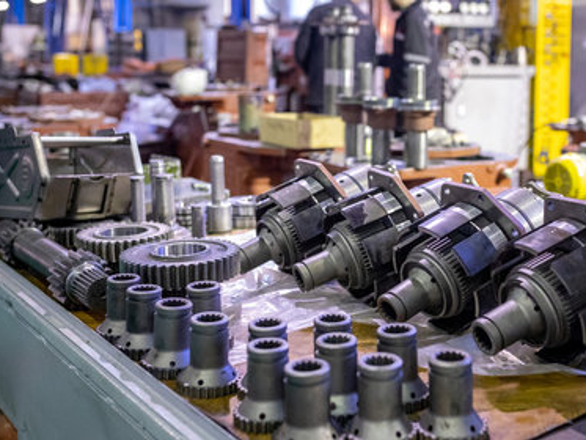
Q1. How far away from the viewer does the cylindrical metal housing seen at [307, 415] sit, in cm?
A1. approximately 197.1 cm

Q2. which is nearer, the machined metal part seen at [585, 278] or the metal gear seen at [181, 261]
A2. the machined metal part

